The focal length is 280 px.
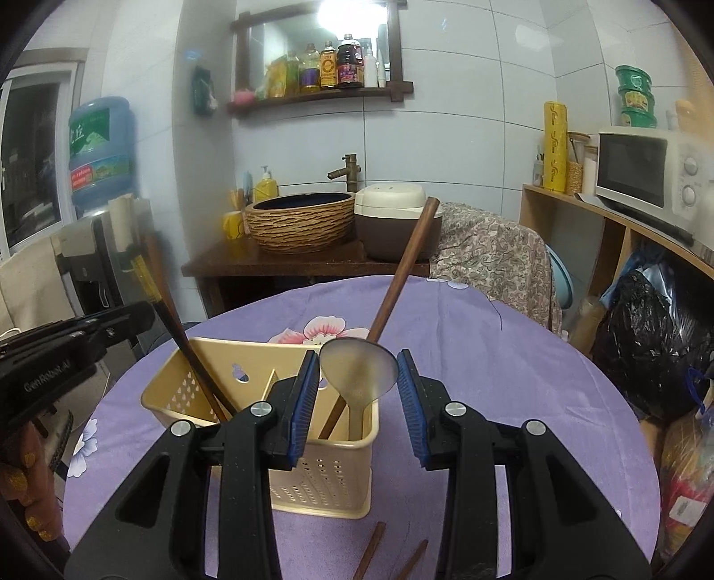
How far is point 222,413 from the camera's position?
0.597 feet

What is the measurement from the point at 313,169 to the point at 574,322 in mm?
1233

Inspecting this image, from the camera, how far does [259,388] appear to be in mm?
187

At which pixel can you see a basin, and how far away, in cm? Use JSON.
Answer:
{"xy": [299, 218], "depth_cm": 72.3}

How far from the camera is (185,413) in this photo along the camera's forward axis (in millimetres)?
154

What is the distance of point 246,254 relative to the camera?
2.753 ft

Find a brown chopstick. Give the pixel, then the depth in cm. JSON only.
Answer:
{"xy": [401, 285], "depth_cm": 15.6}

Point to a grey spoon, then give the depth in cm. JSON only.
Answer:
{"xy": [359, 370], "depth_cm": 12.2}

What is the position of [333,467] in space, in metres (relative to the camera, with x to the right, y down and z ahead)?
(-0.013, 0.094, 0.120)

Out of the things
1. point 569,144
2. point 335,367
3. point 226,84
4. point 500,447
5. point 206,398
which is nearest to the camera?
point 500,447

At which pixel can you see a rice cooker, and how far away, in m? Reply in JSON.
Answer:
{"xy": [392, 218], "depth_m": 0.631}

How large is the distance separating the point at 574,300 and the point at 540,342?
2.528 feet

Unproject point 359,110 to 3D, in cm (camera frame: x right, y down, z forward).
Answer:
(0.6, -71.2, 93.7)

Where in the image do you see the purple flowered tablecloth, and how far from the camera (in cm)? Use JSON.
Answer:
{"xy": [491, 357], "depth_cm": 35.3}

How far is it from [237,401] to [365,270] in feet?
1.830

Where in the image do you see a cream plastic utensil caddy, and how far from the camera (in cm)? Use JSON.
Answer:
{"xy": [330, 468], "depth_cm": 12.2}

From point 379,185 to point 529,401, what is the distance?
0.646 metres

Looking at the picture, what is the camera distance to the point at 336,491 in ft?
0.472

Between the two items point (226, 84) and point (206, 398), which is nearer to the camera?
point (206, 398)

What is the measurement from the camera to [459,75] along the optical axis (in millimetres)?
814

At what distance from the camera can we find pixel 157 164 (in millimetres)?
689

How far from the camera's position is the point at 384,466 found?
0.751ft

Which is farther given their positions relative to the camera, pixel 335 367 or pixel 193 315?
pixel 193 315
